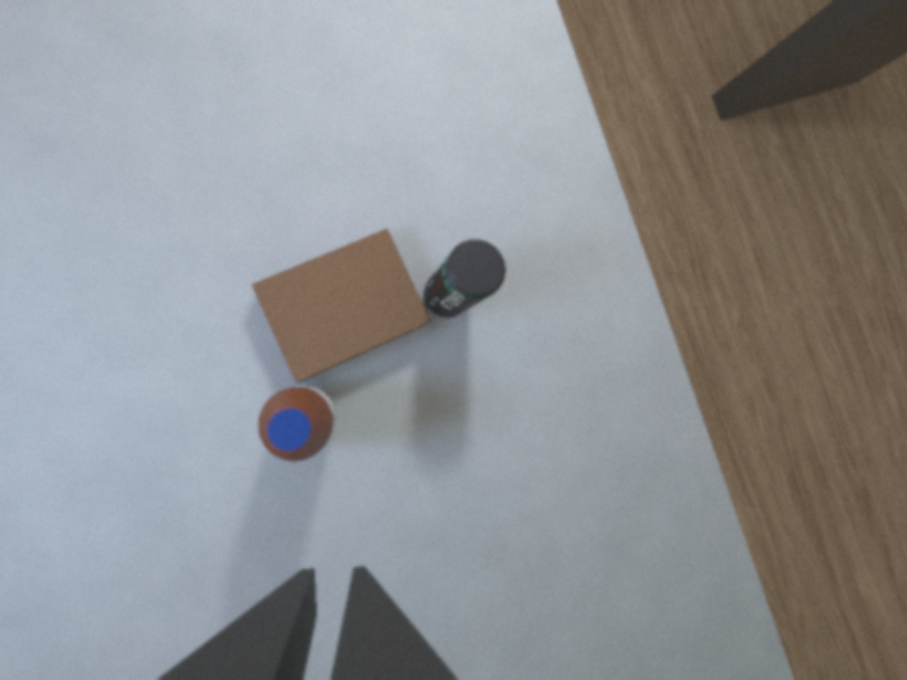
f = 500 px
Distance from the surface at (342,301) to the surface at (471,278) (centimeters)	14.6
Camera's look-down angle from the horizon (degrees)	77
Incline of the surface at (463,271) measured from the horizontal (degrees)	1
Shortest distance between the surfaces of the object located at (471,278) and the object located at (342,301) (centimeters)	0.9
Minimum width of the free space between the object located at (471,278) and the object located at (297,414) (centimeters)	14.3
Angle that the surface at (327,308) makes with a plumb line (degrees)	90
